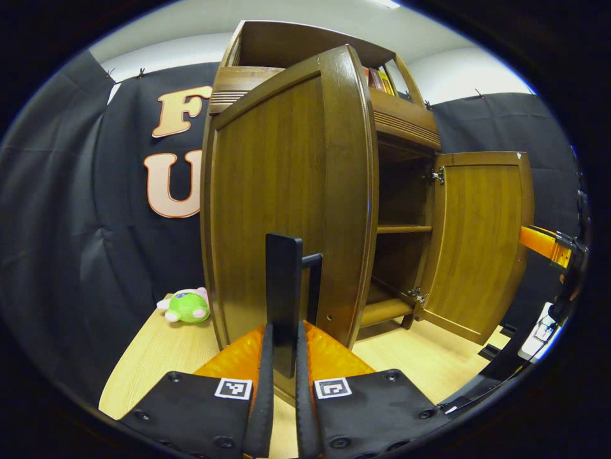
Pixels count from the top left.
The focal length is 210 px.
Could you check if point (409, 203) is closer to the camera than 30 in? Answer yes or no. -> Yes.
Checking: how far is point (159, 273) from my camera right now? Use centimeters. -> About 68.9 cm.
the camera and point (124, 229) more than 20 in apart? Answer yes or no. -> Yes.
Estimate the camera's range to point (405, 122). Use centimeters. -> About 38.5 cm.
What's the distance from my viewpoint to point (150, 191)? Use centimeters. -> About 60.2 cm.
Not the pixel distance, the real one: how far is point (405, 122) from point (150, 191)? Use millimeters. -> About 874 mm.
